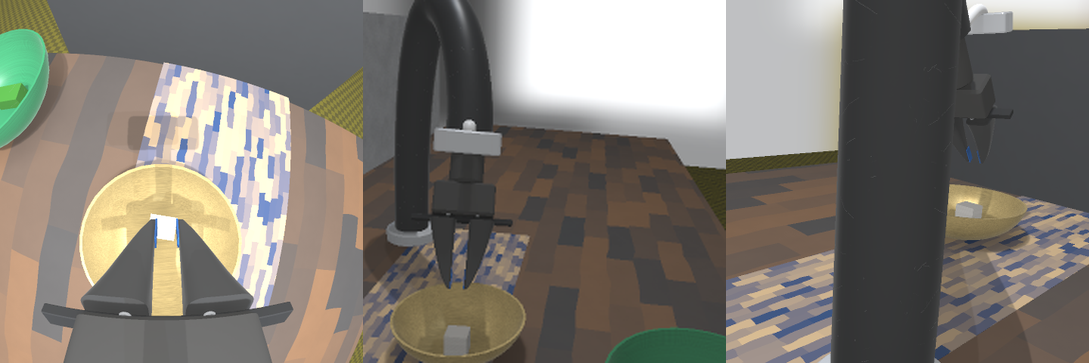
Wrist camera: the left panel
How far away does pixel (x=59, y=256) sit from the point where this was shot? Measure in inches. Roughly is fine. Return JSON. -> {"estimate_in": 9}
What depth would a depth sensor at the camera report for the bowl at (x=161, y=197)? Measure in inches. Roughly is fine. Return JSON. -> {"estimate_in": 9}
Looking at this photo, is pixel (x=63, y=72) or the block at (x=165, y=226) farther from where the picture was taken? Return JSON. -> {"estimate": "pixel (x=63, y=72)"}
Which of pixel (x=343, y=183) and pixel (x=55, y=252) is the camera farther from? Return JSON. -> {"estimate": "pixel (x=343, y=183)"}
What distance separates pixel (x=85, y=93) from the camera? Measure in inches. Roughly is fine. Return JSON. -> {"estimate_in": 10}
At what distance from the camera does pixel (x=171, y=120) appear? Measure in inches. Roughly is fine. Return JSON. -> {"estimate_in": 11}
depth of pixel (x=153, y=136)
Measure in inches. Roughly is fine. Return JSON. -> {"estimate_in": 10}
